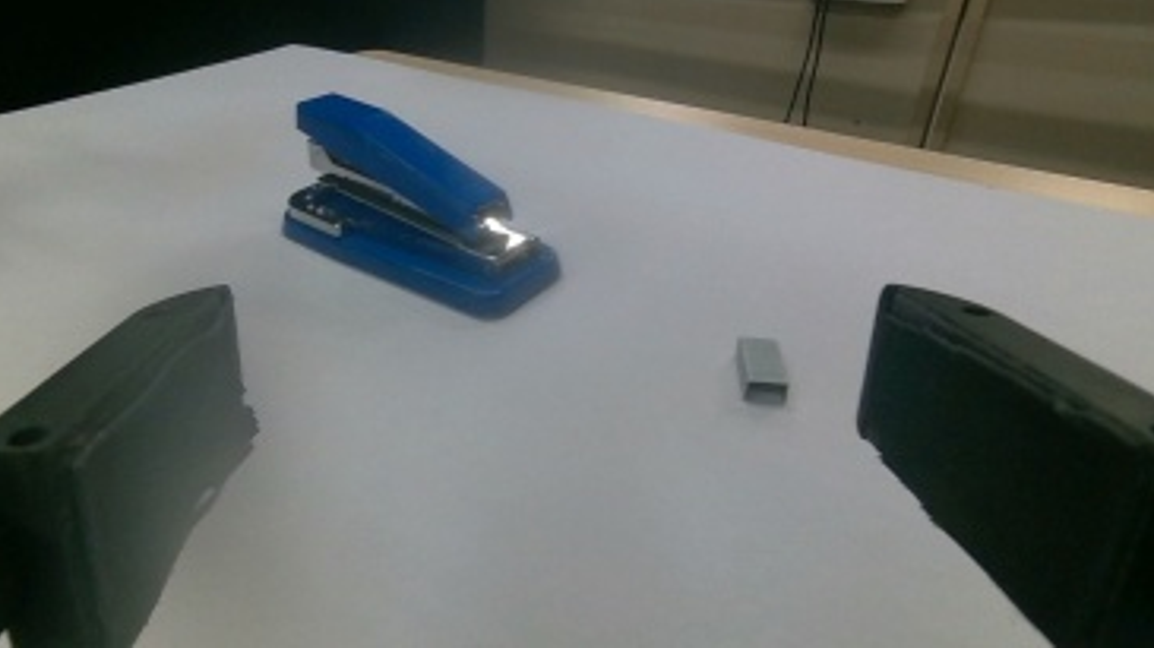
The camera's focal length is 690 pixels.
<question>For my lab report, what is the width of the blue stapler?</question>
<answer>5.6 centimetres</answer>
